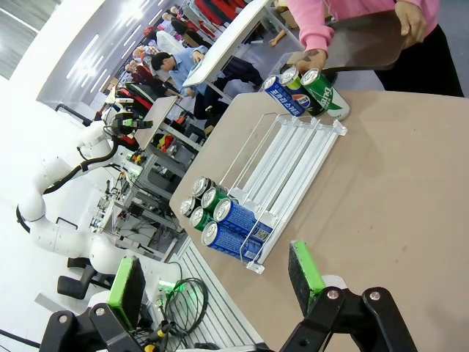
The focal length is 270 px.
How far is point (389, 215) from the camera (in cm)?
39.9
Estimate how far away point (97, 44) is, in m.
3.936
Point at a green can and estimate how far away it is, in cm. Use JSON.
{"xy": [316, 84], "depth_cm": 53.4}
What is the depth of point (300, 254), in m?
0.124
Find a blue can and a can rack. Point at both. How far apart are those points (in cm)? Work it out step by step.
Blue can: pixel (271, 86), depth ≈ 66.6 cm
Can rack: pixel (275, 187), depth ≈ 65.1 cm
Gap in the image plane ≈ 26.5 cm
Depth gap = 66.6 − 65.1 = 1.5 cm
Distance = √(gap in the image plane² + depth gap²) = √(26.5² + 1.5²) = 26.5 cm
